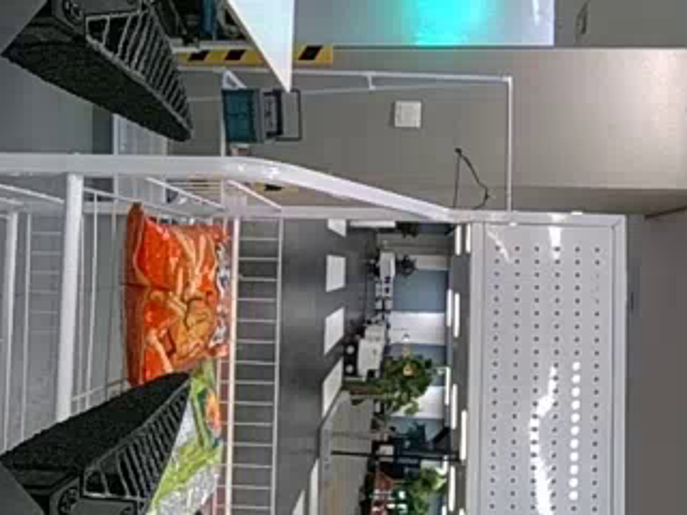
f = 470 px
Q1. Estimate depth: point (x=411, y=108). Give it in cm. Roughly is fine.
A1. 220 cm

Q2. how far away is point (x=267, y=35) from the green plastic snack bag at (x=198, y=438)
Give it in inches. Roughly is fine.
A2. 42 in

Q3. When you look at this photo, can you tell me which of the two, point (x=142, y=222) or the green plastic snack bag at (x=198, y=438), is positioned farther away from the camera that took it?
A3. the green plastic snack bag at (x=198, y=438)

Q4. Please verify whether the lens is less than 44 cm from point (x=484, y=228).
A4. no

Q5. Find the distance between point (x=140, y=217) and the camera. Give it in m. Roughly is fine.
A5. 0.38 m

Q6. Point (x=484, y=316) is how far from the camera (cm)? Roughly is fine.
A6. 57 cm

